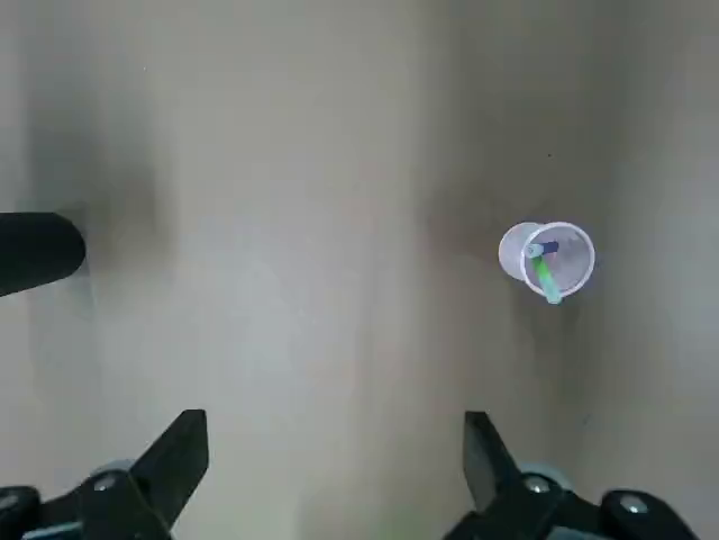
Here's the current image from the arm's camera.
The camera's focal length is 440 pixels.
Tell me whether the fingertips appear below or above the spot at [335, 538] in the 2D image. above
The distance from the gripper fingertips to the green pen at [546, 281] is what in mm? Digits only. 442
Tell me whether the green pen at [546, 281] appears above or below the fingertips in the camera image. above
